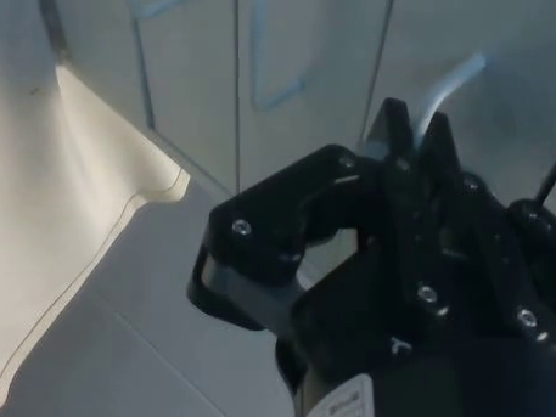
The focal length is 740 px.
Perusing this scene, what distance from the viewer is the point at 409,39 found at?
263mm

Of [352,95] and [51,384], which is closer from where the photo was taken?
[352,95]

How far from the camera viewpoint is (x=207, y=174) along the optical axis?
46.1 cm

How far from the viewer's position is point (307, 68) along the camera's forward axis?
12.51 inches

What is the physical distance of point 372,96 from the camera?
29.6 centimetres

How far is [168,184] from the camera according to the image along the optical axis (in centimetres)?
65.6

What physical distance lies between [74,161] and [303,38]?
0.310 metres

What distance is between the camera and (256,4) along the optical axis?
0.271 m

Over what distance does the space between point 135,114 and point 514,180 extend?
0.280m

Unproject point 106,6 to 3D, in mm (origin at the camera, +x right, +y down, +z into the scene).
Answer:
(-94, -110, 419)

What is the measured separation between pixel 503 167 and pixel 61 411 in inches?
51.40

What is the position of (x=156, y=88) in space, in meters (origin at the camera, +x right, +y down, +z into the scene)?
(-0.070, -0.070, 0.438)

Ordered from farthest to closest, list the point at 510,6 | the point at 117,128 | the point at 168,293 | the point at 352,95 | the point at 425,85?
the point at 168,293 → the point at 117,128 → the point at 352,95 → the point at 425,85 → the point at 510,6

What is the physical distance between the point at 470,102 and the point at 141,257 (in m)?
1.199

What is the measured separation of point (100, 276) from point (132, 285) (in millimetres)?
73

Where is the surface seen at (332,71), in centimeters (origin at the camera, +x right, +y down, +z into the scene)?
(2.2, -5.6, 30.6)

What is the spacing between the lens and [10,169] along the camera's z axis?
0.533 m

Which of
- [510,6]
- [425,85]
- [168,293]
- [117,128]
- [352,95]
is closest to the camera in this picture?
[510,6]

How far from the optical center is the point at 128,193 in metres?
0.664

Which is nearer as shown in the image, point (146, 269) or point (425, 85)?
point (425, 85)

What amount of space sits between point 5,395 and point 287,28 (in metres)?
0.537

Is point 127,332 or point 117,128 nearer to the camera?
point 117,128

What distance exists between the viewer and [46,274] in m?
0.648
